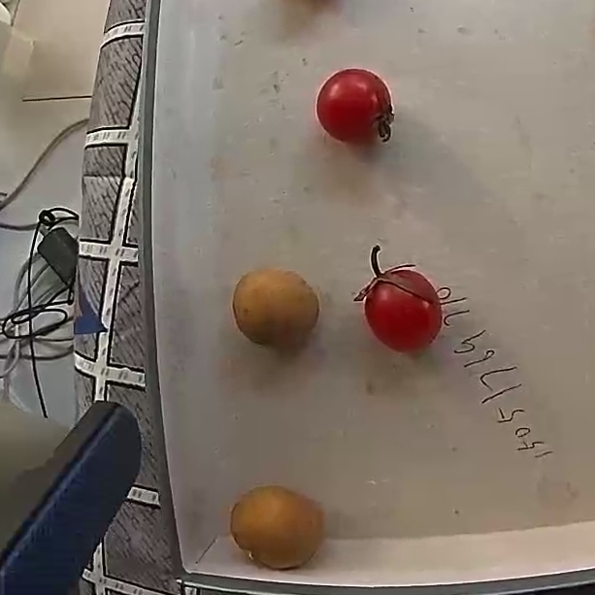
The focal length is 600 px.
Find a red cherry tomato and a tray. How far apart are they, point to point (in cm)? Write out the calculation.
Red cherry tomato: pixel (355, 108), depth ≈ 17.5 cm
Tray: pixel (527, 182), depth ≈ 18.9 cm
Difference across the image ≈ 5.8 cm
Depth difference = 18.9 − 17.5 = 1.4 cm
Total distance = √(difference across the image² + depth difference²) = √(5.8² + 1.4²) = 6.0 cm
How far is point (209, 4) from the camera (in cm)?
20.7
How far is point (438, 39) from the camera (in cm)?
19.6
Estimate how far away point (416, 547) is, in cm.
17.5
